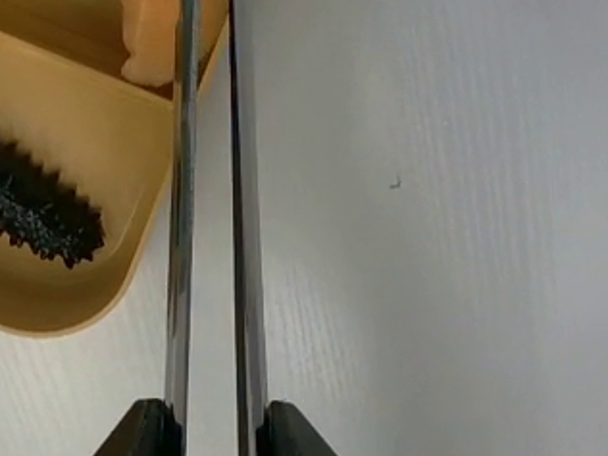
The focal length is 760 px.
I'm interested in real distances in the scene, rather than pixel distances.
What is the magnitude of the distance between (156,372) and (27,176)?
0.318 ft

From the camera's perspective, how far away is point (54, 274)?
28.8 centimetres

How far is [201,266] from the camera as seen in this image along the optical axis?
0.30 metres

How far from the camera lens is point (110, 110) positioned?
11.00 inches

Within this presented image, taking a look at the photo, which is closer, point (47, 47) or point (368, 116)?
point (47, 47)

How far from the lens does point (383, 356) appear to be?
1.034 feet

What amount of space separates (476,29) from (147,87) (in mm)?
118

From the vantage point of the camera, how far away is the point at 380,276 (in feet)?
1.00

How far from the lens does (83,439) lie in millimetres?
318

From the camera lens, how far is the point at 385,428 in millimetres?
325

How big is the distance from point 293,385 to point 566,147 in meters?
0.14

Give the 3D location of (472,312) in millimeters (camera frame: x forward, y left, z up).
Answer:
(312, -68, -35)

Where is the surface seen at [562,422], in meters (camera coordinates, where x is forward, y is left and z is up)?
(0.328, -0.111, -0.084)

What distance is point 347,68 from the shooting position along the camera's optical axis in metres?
0.28

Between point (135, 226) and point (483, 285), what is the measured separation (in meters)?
0.14

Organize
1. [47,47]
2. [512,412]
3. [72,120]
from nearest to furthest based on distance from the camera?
1. [47,47]
2. [72,120]
3. [512,412]

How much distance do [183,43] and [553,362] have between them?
19.7 cm

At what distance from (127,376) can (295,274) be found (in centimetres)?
8.4

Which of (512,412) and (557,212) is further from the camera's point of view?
(512,412)

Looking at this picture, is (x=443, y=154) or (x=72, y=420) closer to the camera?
(x=443, y=154)

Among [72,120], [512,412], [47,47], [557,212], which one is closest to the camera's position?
[47,47]

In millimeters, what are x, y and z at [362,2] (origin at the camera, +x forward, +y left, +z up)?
(278, -20, 78)

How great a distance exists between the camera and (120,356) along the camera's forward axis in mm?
308
